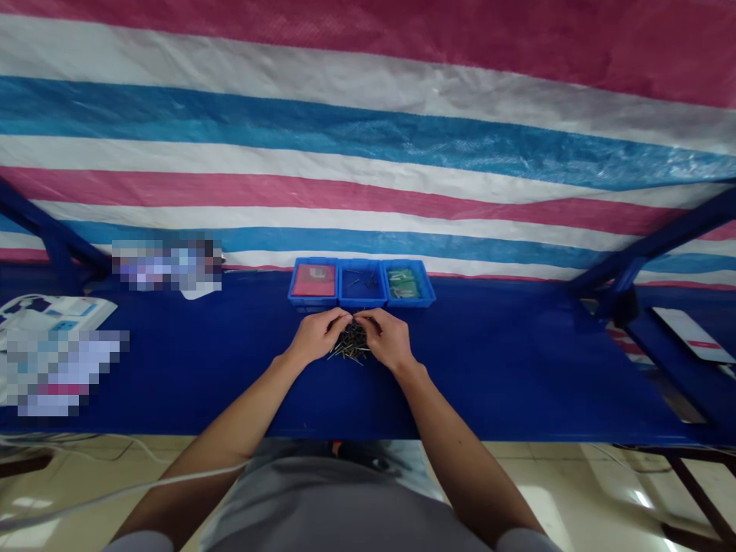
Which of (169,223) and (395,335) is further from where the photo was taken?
(169,223)

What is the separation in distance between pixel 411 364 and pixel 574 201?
1.537 ft

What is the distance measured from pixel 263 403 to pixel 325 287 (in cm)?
26.2

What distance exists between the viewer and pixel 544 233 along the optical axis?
1.677ft

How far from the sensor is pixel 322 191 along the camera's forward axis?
0.43m

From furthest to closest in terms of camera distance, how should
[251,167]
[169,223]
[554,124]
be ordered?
[169,223], [251,167], [554,124]

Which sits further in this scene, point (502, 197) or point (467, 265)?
point (467, 265)

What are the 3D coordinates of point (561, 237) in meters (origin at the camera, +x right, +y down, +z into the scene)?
(0.389, -0.103, 0.512)

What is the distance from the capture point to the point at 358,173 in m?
0.39

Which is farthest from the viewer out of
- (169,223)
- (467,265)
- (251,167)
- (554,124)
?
(467,265)

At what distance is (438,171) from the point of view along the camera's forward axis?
0.38m

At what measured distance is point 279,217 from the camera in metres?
0.46

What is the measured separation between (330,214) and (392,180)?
14.4 centimetres

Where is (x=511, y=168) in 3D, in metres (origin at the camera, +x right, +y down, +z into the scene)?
(0.215, -0.214, 0.374)

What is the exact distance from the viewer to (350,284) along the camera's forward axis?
551mm

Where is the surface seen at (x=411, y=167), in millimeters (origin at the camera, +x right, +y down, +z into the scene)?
(66, -224, 378)

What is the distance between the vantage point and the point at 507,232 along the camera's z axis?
0.52 m

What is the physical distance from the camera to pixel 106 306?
1.417ft

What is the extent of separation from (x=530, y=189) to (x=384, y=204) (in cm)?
23.2

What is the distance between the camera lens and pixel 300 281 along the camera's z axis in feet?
1.59

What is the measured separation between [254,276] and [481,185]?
1.690ft

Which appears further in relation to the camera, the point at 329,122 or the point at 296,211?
the point at 296,211

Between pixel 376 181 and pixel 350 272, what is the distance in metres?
0.26
